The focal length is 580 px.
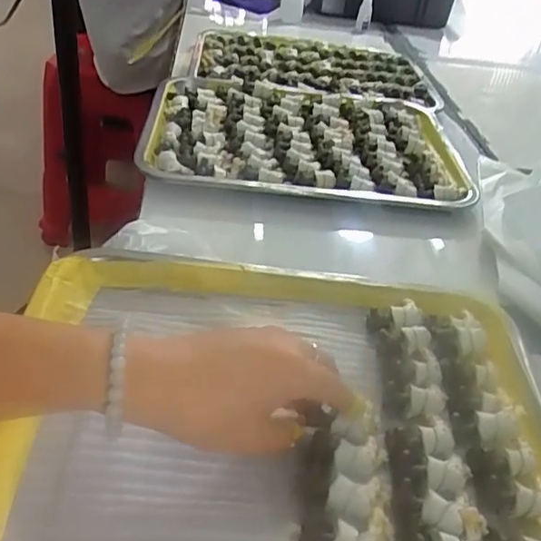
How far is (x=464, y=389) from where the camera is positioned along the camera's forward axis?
37.3 centimetres

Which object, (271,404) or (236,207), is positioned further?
(236,207)

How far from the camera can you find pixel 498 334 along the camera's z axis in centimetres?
42.4

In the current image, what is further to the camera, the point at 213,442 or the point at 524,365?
the point at 524,365

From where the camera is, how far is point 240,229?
0.57 metres

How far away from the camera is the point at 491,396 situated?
37.3 cm

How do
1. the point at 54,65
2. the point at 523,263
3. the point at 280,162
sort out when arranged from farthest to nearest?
the point at 54,65 > the point at 280,162 > the point at 523,263

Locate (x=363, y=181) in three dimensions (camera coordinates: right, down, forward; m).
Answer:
(0.094, -0.091, 0.588)

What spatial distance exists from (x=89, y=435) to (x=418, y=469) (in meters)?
0.19

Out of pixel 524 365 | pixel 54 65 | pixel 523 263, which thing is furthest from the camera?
pixel 54 65

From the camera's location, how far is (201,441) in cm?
30.3

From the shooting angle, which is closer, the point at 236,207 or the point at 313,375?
the point at 313,375

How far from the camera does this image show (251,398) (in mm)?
298

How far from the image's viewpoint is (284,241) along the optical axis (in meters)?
0.57

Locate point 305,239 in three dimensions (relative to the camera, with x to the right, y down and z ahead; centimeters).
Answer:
(3.4, -3.1, 57.2)

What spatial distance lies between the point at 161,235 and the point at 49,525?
24.7 centimetres

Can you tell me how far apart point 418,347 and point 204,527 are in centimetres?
19.1

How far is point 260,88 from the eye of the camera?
73.0cm

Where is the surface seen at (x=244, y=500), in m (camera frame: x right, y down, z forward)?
(-0.014, 0.126, 0.317)

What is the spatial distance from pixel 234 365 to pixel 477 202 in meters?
0.39

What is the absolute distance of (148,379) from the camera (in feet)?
0.95

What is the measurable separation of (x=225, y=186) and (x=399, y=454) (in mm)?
315

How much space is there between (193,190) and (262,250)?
0.296 feet
